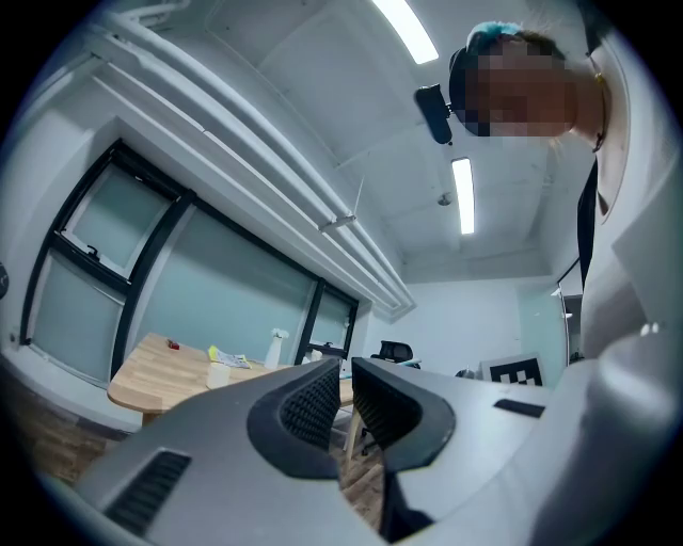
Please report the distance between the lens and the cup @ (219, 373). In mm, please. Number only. 448
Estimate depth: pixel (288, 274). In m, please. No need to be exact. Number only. 1.76
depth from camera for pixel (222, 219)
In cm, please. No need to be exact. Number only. 116
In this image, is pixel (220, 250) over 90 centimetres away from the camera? Yes.
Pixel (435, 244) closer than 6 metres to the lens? Yes.
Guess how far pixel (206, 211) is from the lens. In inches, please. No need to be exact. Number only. 42
